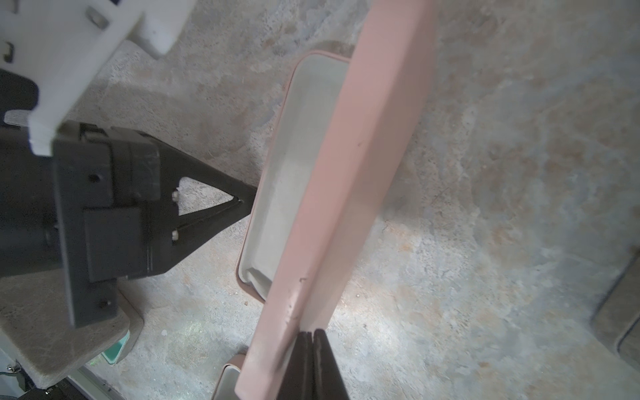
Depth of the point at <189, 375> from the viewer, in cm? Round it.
Approximately 24 cm
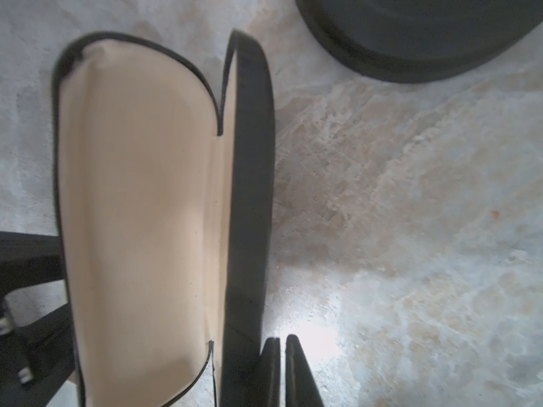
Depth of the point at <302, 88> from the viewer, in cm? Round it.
Approximately 11 cm
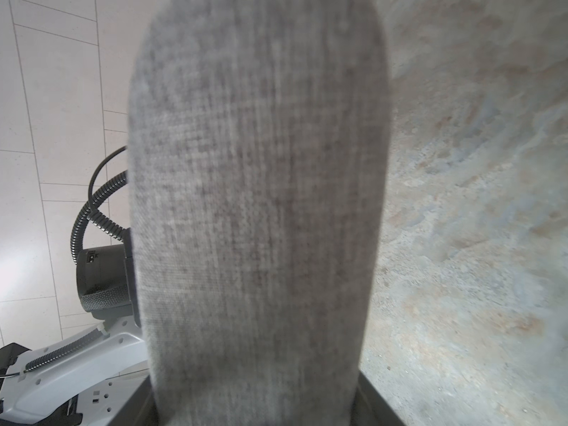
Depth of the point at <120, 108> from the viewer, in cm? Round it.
Approximately 52 cm
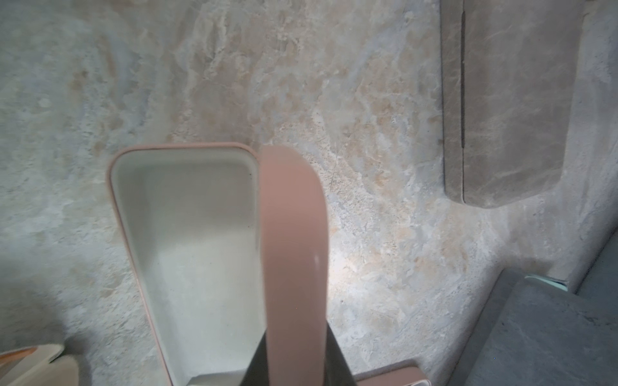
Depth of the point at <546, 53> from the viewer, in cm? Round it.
Approximately 12 cm
